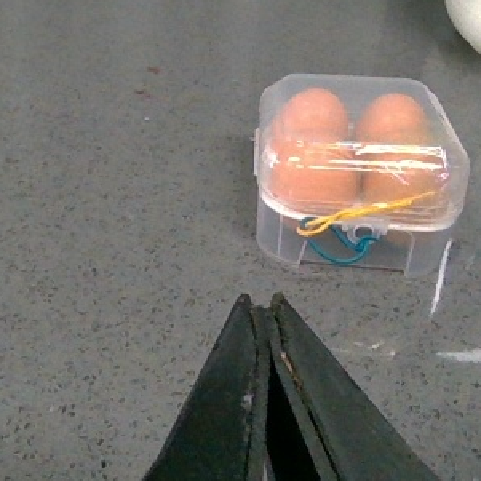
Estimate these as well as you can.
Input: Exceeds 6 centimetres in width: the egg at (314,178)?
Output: no
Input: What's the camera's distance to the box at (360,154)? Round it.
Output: 30 centimetres
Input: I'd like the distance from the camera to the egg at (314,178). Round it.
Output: 30 centimetres
